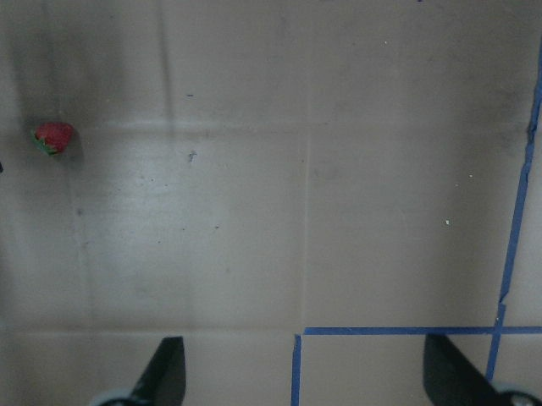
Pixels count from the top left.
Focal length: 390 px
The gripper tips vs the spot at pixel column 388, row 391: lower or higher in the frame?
Higher
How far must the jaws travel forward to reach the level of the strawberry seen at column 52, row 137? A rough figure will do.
23 centimeters
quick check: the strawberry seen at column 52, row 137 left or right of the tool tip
Left
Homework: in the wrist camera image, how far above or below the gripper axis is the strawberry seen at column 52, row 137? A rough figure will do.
Up 10 centimeters
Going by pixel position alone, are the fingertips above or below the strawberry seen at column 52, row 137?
Below
